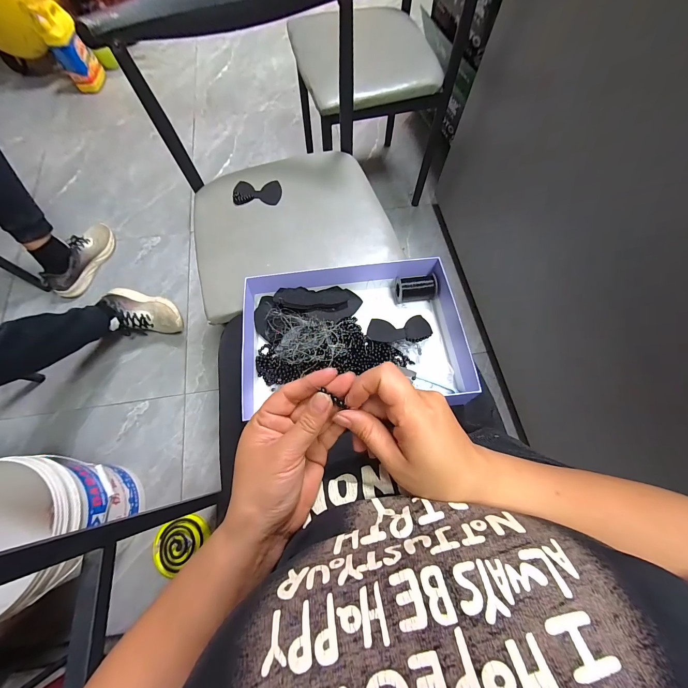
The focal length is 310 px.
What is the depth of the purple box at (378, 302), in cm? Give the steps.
Edges: (241, 353), (466, 336)
Actual span ≈ 33.1 cm
Span in pixels = sqrt((466 - 241)^2 + (353 - 336)^2) = 226 px
Depth = focal length * actual span / span in pixels = 310 * 33.1 / 226 = 45.4 cm
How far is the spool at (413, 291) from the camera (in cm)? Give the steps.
Edges: (394, 291), (437, 286)
Actual span ≈ 6.9 cm
Span in pixels = sqrt((437 - 394)^2 + (291 - 286)^2) = 43 px
Depth = focal length * actual span / span in pixels = 310 * 6.9 / 43 = 49.7 cm
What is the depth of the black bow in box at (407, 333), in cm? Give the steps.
Edges: (365, 334), (431, 328)
Actual span ≈ 9.9 cm
Span in pixels = sqrt((431 - 365)^2 + (334 - 328)^2) = 66 px
Depth = focal length * actual span / span in pixels = 310 * 9.9 / 66 = 46.5 cm
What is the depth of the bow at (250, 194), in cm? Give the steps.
Edges: (232, 192), (282, 192)
Actual span ≈ 10.1 cm
Span in pixels = 282 - 232 = 50 px
Depth = focal length * actual span / span in pixels = 310 * 10.1 / 50 = 62.6 cm
